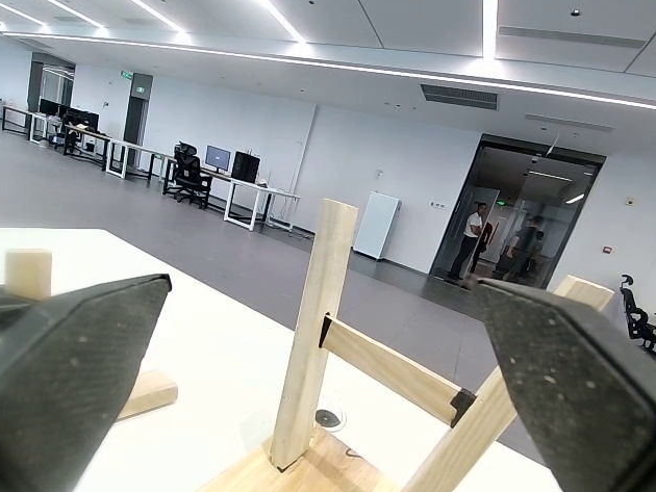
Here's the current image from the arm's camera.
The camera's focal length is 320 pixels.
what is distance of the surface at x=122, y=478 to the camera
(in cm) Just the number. 21.3
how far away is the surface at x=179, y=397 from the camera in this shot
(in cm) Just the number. 30.9
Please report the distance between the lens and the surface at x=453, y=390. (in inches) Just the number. 8.0
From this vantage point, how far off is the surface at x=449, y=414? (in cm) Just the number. 20.3
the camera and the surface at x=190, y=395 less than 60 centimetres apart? Yes.
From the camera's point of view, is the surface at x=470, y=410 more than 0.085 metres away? Yes.
